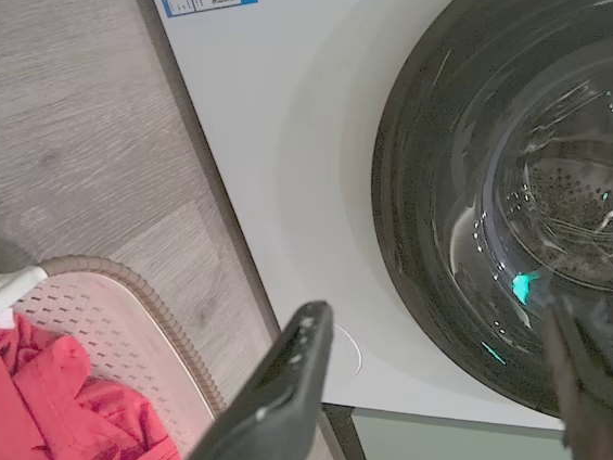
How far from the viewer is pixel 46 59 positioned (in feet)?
1.778

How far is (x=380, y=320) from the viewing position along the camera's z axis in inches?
25.73

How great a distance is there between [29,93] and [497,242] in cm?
44.2

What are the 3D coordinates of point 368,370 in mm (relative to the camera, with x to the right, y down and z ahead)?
(82, 190, 716)

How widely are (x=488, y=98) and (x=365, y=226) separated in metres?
0.208

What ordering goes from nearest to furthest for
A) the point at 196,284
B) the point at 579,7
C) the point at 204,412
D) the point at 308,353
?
the point at 308,353 < the point at 579,7 < the point at 204,412 < the point at 196,284

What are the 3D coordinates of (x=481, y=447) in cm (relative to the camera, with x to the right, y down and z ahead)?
(24.0, 30.9, 70.7)

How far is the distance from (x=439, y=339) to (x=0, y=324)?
38.6cm

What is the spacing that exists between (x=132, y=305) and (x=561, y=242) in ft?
1.291

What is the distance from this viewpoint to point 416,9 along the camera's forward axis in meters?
0.449

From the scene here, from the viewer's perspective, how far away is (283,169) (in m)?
0.614

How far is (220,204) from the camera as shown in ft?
2.329

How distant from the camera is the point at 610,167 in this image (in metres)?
0.452

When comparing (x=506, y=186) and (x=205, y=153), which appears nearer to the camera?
(x=506, y=186)

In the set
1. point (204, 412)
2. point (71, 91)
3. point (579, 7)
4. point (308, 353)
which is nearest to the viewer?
point (308, 353)

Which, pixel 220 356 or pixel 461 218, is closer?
pixel 461 218

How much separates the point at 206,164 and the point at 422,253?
0.294 m

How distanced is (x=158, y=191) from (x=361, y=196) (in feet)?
0.726

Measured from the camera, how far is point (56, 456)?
45.4 cm

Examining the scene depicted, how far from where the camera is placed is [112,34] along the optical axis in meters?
0.596

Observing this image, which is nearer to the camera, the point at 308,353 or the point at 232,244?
the point at 308,353

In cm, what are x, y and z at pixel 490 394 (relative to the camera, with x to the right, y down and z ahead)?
(22.4, 20.6, 62.4)

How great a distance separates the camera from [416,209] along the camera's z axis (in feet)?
1.695
